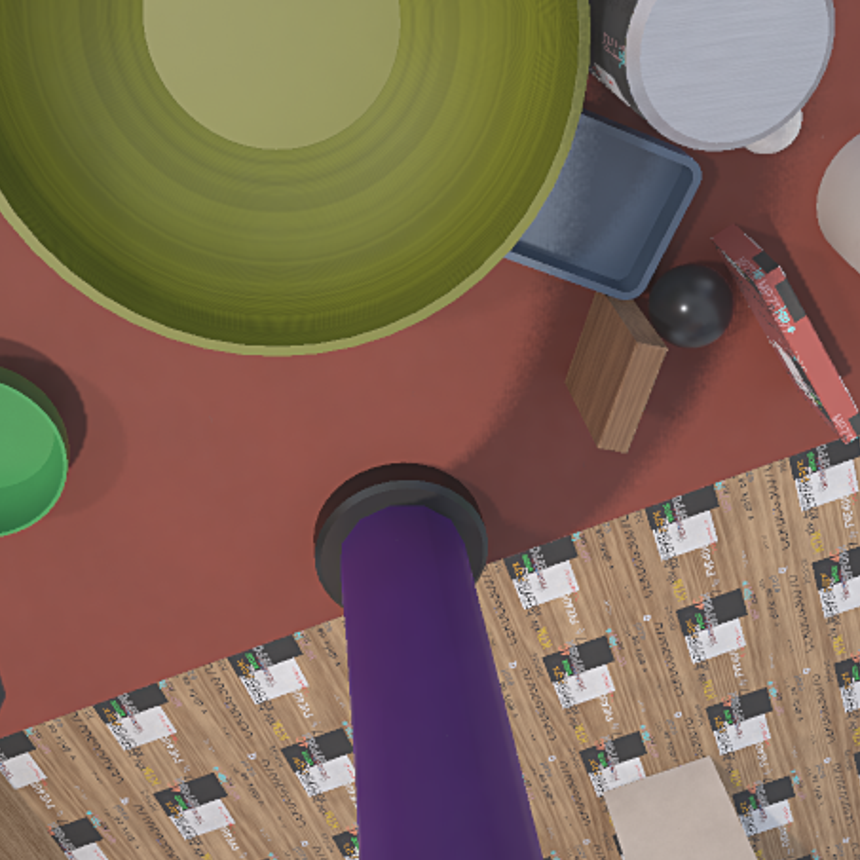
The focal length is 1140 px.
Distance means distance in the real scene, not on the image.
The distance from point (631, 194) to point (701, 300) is 2.3 inches.
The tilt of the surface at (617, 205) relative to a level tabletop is 0 deg.
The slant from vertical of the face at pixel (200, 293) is 22 deg.
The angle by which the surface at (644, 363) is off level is 0 deg.
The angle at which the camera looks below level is 60 deg.
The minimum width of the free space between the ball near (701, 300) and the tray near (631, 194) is 0.2 inches.
